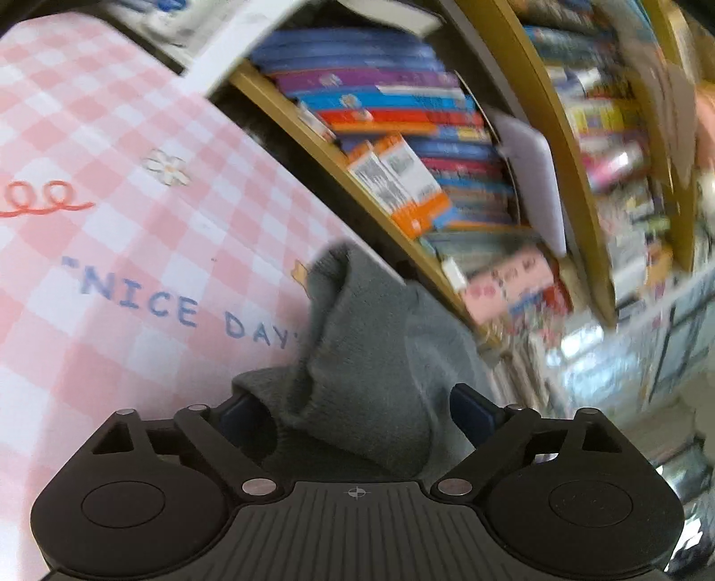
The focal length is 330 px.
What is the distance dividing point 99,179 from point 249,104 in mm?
254

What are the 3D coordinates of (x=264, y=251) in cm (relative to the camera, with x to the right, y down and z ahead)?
(-7.1, -4.3, 24.4)

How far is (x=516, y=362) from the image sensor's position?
0.64 metres

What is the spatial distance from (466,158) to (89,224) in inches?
18.71

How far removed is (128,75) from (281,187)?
0.677 feet

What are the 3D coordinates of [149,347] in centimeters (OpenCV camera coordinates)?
(-9.3, 1.8, 12.7)

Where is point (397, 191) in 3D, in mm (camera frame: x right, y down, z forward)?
(52, -153, 419)

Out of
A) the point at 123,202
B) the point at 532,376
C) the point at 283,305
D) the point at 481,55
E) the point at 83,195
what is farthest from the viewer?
the point at 532,376

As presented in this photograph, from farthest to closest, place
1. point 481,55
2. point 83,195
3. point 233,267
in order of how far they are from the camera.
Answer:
point 481,55 → point 233,267 → point 83,195

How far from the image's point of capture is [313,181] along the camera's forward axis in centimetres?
41.6

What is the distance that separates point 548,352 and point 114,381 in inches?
34.41

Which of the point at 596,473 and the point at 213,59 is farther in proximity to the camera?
the point at 213,59

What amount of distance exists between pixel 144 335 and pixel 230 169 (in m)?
0.19

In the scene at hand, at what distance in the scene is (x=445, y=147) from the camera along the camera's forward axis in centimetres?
43.4

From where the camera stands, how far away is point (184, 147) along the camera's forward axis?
0.22 meters

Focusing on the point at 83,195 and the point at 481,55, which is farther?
the point at 481,55

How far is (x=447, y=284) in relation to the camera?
0.54 meters

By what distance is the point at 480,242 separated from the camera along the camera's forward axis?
553 mm

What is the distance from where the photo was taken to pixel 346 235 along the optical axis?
402 mm

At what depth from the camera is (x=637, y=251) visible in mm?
484

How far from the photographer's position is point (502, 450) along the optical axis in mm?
73

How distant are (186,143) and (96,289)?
6.76 inches

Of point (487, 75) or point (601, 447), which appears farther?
point (487, 75)
